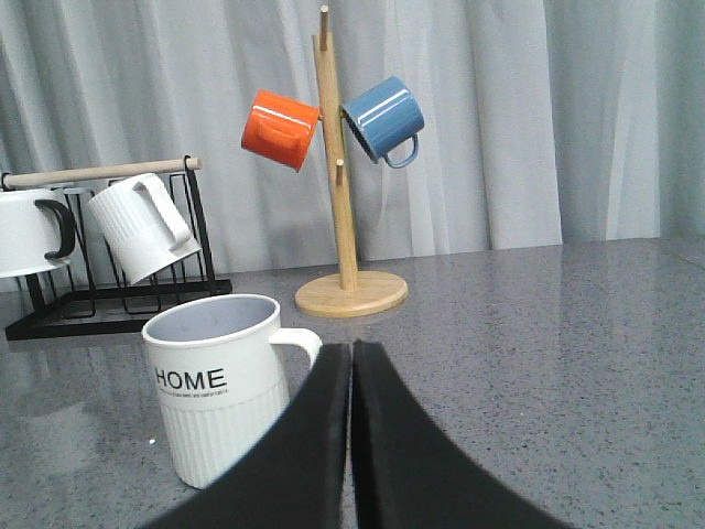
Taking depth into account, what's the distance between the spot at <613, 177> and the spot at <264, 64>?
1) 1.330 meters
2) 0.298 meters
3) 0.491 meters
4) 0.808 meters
3
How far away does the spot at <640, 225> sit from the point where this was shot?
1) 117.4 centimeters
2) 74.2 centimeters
2
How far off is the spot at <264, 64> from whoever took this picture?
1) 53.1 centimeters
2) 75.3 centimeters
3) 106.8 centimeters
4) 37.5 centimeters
2
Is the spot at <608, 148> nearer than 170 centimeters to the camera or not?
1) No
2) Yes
2
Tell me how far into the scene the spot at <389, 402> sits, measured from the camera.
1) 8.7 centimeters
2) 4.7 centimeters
1
